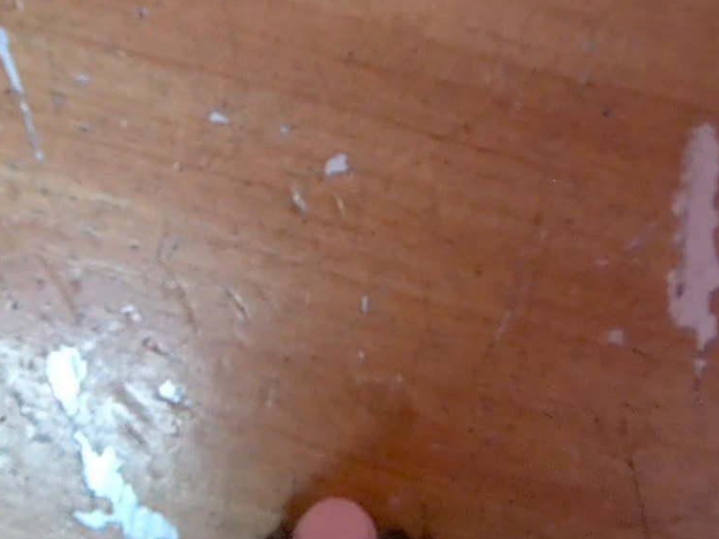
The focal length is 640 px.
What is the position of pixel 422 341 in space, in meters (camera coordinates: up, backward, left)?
(-0.009, -0.093, -0.009)

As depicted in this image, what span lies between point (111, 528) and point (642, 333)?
0.274 feet

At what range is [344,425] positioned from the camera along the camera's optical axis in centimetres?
9.7

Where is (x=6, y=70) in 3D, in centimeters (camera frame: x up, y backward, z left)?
(2.6, -8.3, 4.8)

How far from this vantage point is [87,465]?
0.325 feet

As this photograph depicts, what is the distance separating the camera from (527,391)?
95mm

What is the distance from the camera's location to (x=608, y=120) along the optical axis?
3.33 inches

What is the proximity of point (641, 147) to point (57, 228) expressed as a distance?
0.266 feet

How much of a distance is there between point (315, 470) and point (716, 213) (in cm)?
6.6

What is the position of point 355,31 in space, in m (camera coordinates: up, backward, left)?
(0.030, -0.082, 0.001)

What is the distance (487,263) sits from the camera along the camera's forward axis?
0.295 ft

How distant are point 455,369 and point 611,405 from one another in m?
0.023

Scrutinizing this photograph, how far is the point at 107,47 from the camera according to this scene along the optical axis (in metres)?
0.083

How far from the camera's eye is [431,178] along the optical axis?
0.285 feet

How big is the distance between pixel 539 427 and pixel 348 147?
0.154 feet

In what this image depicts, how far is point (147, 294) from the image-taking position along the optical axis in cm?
9.2

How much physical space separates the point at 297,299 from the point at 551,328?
0.036 m

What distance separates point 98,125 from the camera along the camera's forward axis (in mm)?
85
